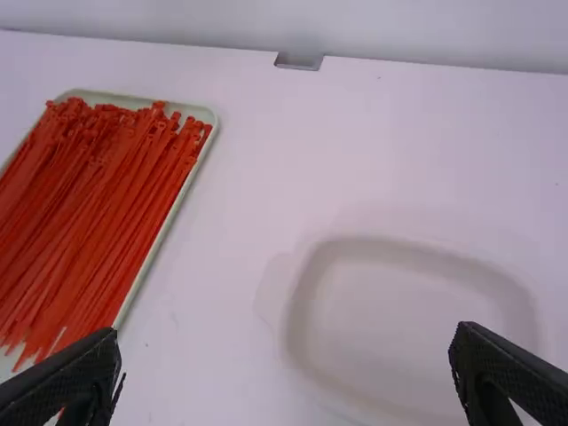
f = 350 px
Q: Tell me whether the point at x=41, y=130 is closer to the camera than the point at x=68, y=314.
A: No
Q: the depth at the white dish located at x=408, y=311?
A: 12 inches
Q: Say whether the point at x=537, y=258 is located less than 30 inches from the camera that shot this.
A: Yes
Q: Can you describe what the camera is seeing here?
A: A pale tray filled with long, thin red strips that look like cable ties sits on the left of a white surface. To the right is an empty, pale, shallow tray. Two dark gripper fingers reach in from the bottom corners.
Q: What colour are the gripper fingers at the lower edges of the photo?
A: Black
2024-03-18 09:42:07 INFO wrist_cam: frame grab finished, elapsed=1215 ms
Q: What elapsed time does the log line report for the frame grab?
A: 1215 ms
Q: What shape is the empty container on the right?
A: It is a rectangle with rounded corners.
